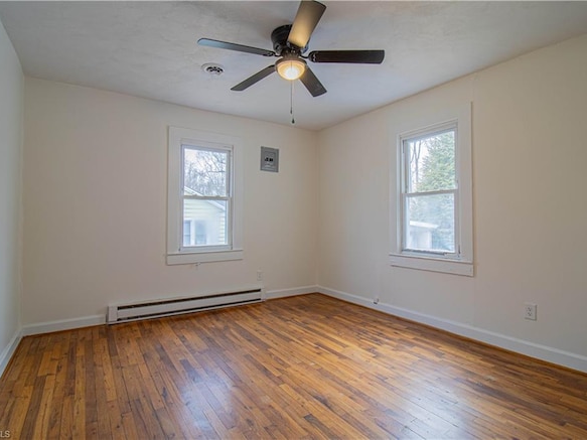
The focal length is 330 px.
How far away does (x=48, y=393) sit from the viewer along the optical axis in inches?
84.7

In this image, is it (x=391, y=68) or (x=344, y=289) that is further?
(x=344, y=289)

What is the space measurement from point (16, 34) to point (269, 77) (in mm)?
2048

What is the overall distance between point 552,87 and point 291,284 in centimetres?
380

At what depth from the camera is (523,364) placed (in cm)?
264

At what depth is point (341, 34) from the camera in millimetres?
2517

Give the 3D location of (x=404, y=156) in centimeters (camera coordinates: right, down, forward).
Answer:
(134, -77, 396)

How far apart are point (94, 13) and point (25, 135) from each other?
1.71 metres

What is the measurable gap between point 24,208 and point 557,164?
4.84m

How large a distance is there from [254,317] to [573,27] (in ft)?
12.8

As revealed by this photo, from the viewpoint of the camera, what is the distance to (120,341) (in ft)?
10.1

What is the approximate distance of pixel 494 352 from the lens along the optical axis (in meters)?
2.88

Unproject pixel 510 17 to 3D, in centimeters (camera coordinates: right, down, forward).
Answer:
(153, -142, 230)

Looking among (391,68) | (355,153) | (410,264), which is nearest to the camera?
(391,68)

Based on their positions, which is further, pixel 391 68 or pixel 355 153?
pixel 355 153

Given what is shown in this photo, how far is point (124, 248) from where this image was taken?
3699mm

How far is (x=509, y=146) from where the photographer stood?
9.63ft

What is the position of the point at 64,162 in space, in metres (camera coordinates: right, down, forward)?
(-2.41, -0.61, 3.39)

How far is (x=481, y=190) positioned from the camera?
3137 mm

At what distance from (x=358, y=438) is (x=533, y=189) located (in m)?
2.45

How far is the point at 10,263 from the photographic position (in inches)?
110

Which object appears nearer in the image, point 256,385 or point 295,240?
point 256,385

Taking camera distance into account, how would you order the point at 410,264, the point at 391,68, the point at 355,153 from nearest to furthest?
1. the point at 391,68
2. the point at 410,264
3. the point at 355,153
